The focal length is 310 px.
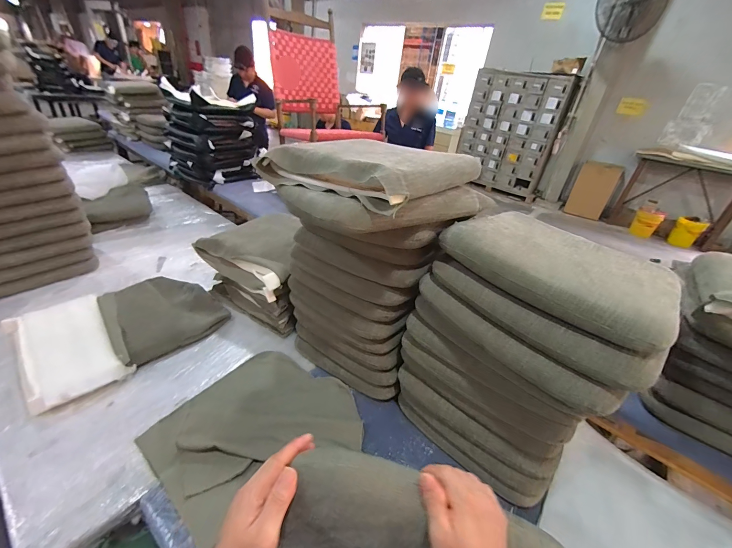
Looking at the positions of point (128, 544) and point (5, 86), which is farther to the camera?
point (5, 86)

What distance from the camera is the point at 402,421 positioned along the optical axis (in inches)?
37.95

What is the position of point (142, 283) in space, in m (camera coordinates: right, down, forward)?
(-0.970, 0.042, 1.349)

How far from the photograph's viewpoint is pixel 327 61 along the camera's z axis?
200.5cm

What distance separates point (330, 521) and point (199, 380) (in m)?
0.827

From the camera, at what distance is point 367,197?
621 millimetres

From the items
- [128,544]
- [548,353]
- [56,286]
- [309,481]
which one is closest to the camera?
[309,481]

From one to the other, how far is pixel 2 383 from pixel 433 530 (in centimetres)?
132.5

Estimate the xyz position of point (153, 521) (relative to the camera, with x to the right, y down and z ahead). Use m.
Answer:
(-0.477, 0.556, 0.700)

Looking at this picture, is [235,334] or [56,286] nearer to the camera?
[235,334]

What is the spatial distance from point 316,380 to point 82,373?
0.703 meters

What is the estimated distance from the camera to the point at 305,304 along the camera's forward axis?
105.2cm

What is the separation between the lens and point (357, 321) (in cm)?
90.6

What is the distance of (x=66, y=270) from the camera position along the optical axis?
142.3cm

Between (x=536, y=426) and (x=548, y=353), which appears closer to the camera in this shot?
(x=548, y=353)

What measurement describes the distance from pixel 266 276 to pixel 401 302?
0.496 meters

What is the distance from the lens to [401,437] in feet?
3.023

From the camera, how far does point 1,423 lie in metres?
0.846

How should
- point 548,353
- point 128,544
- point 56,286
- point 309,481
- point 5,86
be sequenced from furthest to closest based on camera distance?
point 56,286
point 5,86
point 128,544
point 548,353
point 309,481

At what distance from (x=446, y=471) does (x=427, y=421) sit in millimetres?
514

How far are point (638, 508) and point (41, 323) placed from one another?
6.274 feet

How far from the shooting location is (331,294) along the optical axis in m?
0.924

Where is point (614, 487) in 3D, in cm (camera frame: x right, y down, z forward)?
(67.0, 57.6, 84.0)
